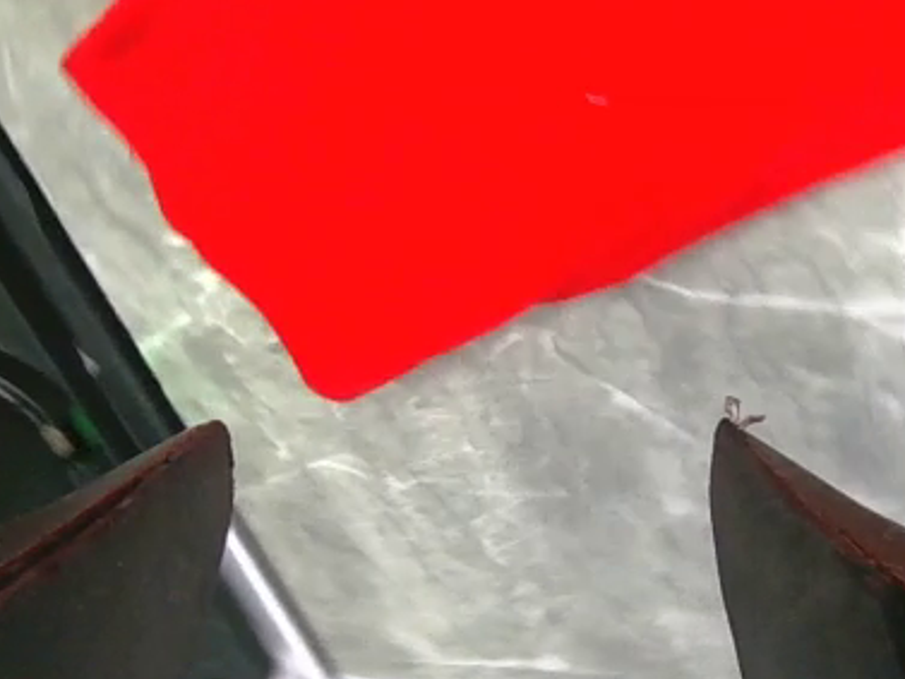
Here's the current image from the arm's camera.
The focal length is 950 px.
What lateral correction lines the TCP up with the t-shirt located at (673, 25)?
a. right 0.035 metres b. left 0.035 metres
a
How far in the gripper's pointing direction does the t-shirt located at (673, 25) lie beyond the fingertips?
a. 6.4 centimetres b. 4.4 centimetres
a
